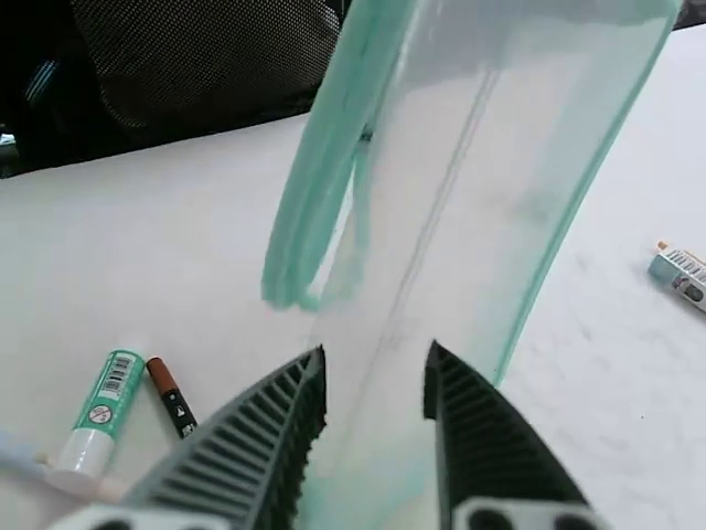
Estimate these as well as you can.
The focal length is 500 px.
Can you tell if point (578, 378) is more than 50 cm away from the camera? No.
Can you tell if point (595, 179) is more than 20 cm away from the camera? Yes.
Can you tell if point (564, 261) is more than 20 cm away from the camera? Yes.
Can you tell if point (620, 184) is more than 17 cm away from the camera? Yes.
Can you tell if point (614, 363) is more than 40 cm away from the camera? No.
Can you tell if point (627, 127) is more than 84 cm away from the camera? No.
